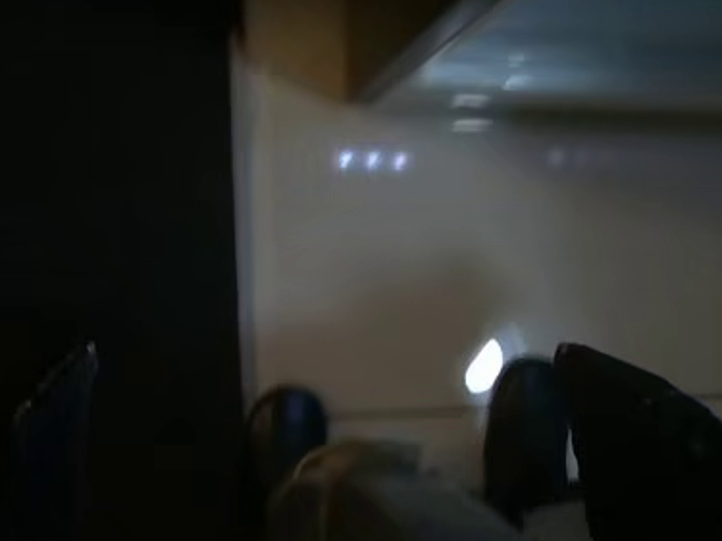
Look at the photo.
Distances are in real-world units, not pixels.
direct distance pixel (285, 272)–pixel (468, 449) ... 21.6 cm
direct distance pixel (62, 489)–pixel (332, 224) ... 55.0 cm
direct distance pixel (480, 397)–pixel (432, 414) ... 4.4 cm
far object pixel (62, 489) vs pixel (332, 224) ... pixel (332, 224)
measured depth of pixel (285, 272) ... 63.0 cm
